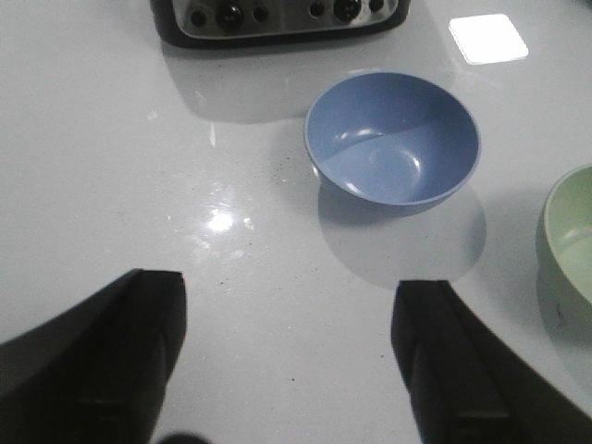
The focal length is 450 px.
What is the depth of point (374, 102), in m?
0.399
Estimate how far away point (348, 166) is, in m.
0.398
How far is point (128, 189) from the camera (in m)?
0.388
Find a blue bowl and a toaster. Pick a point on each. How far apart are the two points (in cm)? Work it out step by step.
Blue bowl: pixel (389, 138), depth ≈ 40.9 cm
Toaster: pixel (188, 23), depth ≈ 44.3 cm
Gap in the image plane ≈ 22.2 cm
Depth gap = 44.3 - 40.9 = 3.4 cm
Distance = √(gap in the image plane² + depth gap²) = √(22.2² + 3.4²) = 22.5 cm
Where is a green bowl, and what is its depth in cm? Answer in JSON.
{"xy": [564, 235], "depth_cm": 36.4}
